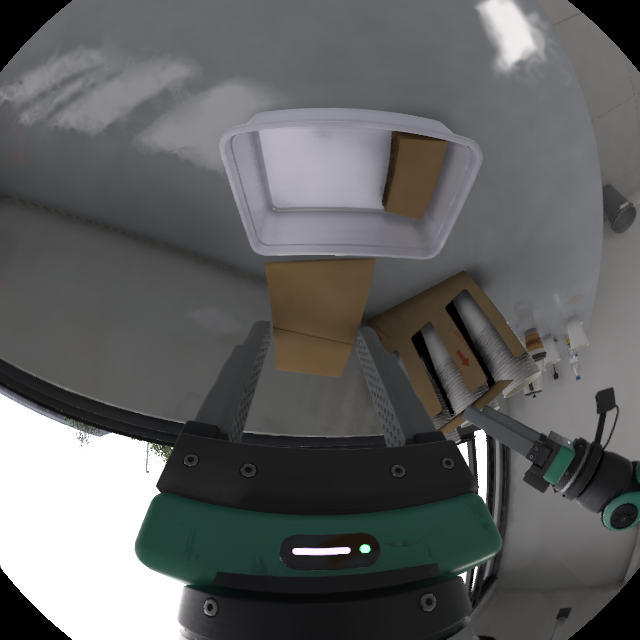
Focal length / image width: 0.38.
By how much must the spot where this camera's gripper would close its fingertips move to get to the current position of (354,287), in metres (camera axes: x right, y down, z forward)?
(0.024, -0.029, -0.032)

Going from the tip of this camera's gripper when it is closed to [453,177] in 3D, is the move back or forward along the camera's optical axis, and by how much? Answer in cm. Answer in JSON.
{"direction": "forward", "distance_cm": 4.9}

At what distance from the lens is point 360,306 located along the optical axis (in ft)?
0.48

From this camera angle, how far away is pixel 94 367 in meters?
0.26

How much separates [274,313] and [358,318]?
54 millimetres

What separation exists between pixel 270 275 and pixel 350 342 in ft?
0.26

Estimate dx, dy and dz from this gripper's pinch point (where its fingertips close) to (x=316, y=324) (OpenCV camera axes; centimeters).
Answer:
(0.2, -0.7, -0.7)

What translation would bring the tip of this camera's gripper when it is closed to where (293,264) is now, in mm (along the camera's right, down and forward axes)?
(-10, -39, -43)

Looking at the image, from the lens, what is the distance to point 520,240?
347 mm

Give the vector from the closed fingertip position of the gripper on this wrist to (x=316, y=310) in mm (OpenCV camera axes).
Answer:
(2, -16, -17)

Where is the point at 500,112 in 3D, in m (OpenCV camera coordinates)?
(0.221, -0.254, 0.160)

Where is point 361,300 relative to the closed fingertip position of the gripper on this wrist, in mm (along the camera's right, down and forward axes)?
(29, -22, -24)

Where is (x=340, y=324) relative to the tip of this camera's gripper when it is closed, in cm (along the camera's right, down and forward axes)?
(1.8, -0.7, -0.7)

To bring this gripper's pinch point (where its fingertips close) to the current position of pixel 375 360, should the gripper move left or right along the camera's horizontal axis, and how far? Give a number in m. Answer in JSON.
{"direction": "right", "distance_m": 0.033}

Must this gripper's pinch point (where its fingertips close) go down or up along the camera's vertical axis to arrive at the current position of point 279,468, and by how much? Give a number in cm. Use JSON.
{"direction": "down", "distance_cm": 2.6}

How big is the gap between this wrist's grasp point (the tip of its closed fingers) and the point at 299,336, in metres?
0.01

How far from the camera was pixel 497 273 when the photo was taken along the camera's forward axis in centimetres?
44.8

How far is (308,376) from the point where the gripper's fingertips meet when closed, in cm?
35.1

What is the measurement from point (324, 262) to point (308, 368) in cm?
10.9

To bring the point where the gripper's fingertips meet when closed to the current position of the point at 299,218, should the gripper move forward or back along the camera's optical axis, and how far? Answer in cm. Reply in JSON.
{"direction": "forward", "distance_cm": 17.2}
